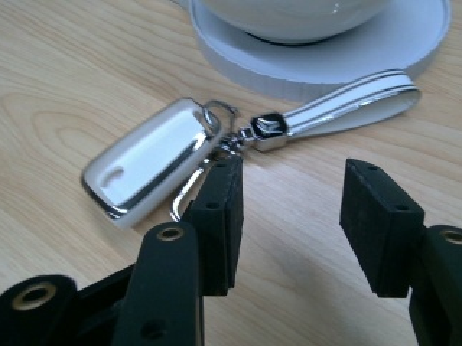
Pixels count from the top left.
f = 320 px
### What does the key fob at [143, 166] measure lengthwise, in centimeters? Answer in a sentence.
End to end, the key fob at [143, 166] spans about 6.3 cm.

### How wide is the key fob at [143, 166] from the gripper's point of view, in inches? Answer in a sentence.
The key fob at [143, 166] has a width of 1.3 in.

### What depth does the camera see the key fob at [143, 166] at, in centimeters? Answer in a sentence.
The key fob at [143, 166] is at a depth of 13.5 cm.

